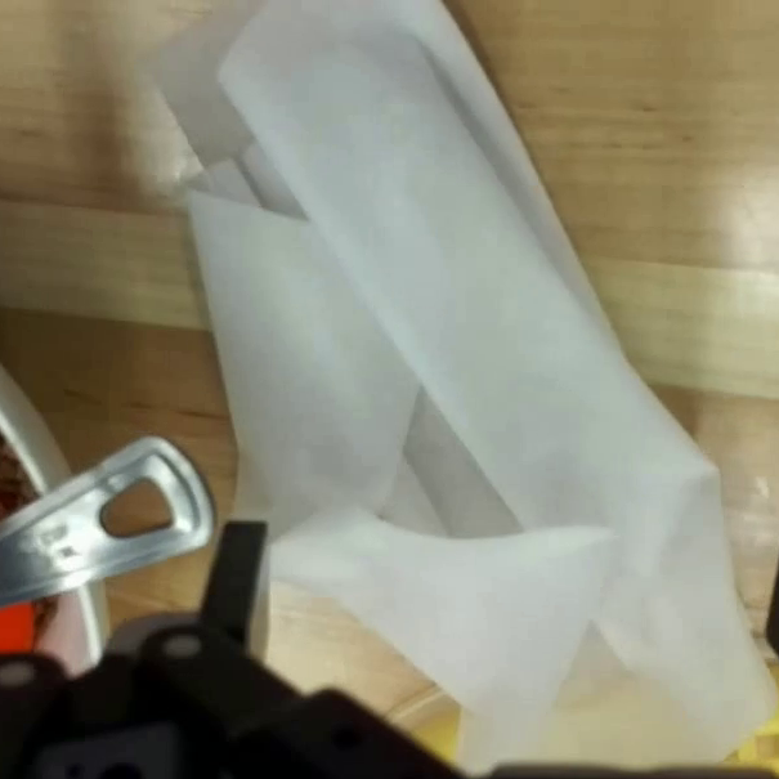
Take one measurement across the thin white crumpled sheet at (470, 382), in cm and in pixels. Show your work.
Physical size ≈ 9.2 cm
Edges: (240, 441), (618, 345)
Size in the image = √((618 − 240)² + (441 − 345)²) = 390 px
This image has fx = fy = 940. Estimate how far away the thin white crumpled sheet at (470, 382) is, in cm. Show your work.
Distance = focal length × physical size / size in the image = 940 × 9.2 / 390 = 22.2 cm
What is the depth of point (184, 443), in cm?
24.2
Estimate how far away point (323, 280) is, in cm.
21.4
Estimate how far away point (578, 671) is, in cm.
22.8
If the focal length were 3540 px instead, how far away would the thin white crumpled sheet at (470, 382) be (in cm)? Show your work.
Distance = focal length × physical size / size in the image = 3540 × 9.2 / 390 = 83.5 cm
